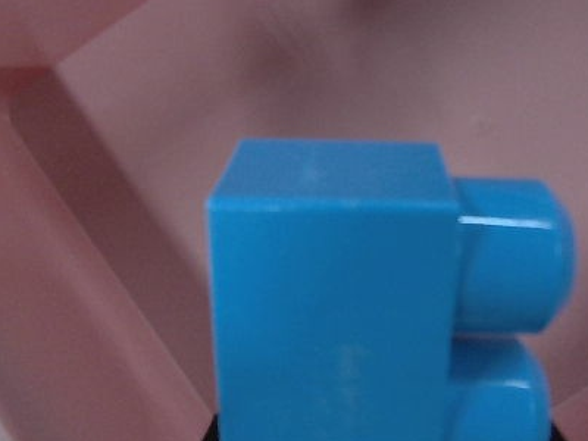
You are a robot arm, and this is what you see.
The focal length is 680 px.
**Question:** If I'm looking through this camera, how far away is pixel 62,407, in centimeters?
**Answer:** 19.9 centimeters

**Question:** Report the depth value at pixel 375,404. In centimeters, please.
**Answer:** 11.4 centimeters

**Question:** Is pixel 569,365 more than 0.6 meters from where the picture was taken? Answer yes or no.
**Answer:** No

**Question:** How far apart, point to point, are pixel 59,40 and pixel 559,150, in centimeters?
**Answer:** 19.3 centimeters

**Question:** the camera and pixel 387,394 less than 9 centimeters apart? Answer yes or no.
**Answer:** No

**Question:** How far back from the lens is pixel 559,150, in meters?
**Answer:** 0.260 meters

